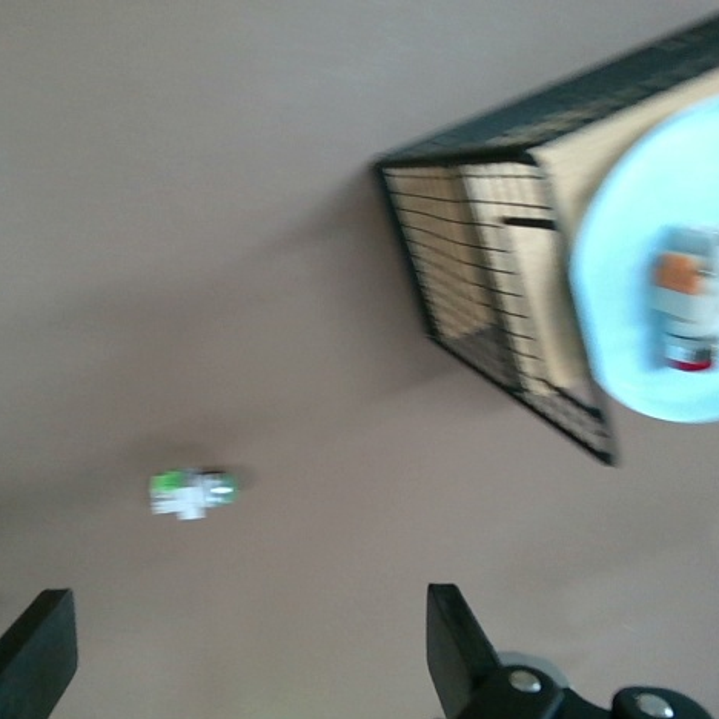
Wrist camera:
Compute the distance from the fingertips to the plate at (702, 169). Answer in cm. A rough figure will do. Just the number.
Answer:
34
